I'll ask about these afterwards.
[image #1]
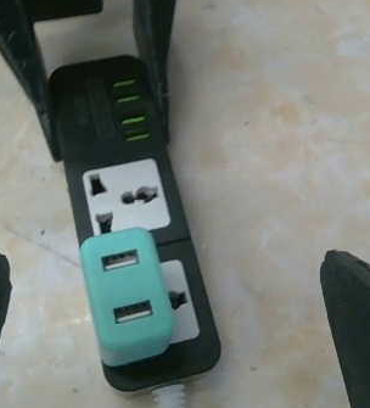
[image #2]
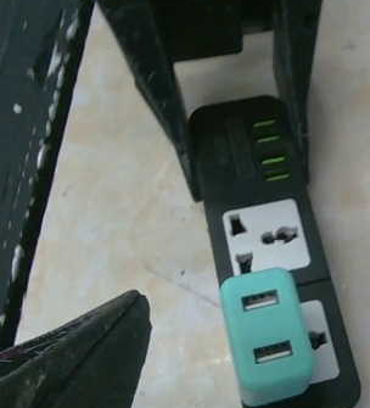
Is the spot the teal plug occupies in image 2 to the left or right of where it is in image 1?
right
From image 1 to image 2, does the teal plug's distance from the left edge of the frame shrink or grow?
grow
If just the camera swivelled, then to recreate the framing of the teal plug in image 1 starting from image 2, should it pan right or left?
right
